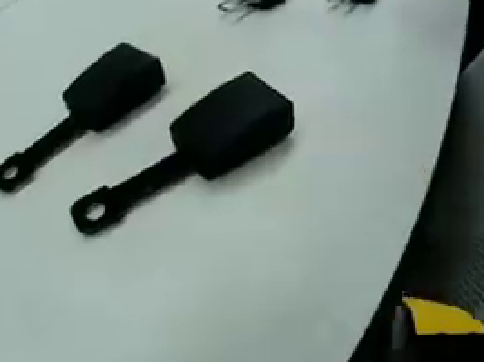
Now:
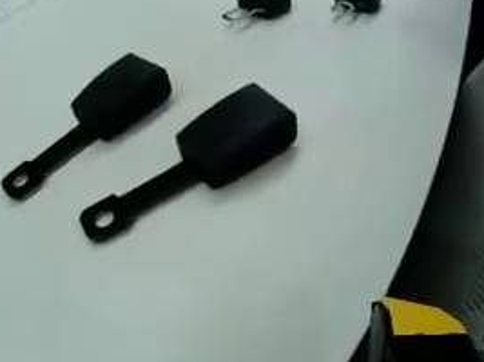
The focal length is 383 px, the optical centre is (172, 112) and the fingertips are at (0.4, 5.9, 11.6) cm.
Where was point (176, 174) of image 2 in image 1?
[170, 165]
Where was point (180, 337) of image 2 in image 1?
[171, 333]
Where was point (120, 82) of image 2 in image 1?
[113, 72]
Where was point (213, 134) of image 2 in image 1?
[208, 124]
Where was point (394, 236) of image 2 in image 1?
[394, 230]
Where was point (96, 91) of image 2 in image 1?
[88, 81]
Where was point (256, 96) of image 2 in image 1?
[252, 85]
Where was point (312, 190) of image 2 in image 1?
[310, 181]
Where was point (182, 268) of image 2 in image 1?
[174, 262]
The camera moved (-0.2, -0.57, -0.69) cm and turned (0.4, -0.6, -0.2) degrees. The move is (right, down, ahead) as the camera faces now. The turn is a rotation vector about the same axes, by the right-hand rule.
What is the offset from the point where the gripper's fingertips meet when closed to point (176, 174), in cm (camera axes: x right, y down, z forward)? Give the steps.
Match in image 1: (170, 165)
Lens distortion: small
Corrected for the turn = (170, 165) rotated by (-0.4, 0.6, 0.2) degrees = (174, 168)
Disparity in y = 168 − 174 = -6 px, too small to triangulate
Depth ≈ 25.3 cm
Right of the camera = (x − centre x) × depth / focal length = (176 − 172) × 25.3 / 383 = 0.3 cm
Down from the camera = (y − centre y) × depth / focal length = (174 − 112) × 25.3 / 383 = 4.1 cm
From the fingertips = (right, down, depth) − fingertips = (0.3, 4.1, 25.3) − (0.4, 5.9, 11.6) = (-0.1, -1.8, 13.7) cm
Would closing now pinch that exact spot? no
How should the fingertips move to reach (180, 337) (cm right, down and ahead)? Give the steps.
Match in image 1: (171, 333)
Lens distortion: too large to triangulate
Depth ≈ 17.7 cm
Right of the camera ≈ 0.4 cm
Down from the camera ≈ 11.9 cm
From the fingertips = (right, down, depth) − fingertips = (0.4, 11.9, 17.7) − (0.4, 5.9, 11.6) = (0.0, 6.0, 6.1) cm
Would closing now pinch that exact spot? no
